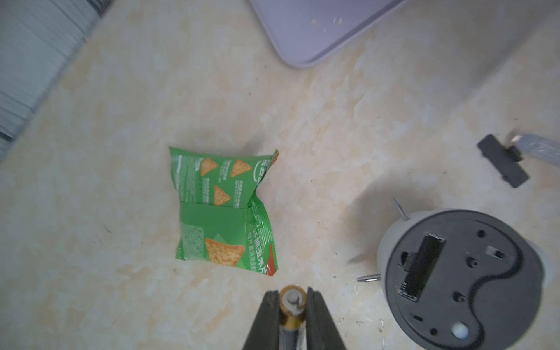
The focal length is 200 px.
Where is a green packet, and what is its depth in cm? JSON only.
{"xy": [214, 180], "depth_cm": 18.6}
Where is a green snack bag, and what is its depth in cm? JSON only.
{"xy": [226, 236], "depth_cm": 17.6}
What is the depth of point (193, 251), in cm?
19.4
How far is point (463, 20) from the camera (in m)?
0.20
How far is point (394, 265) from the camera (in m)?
0.17
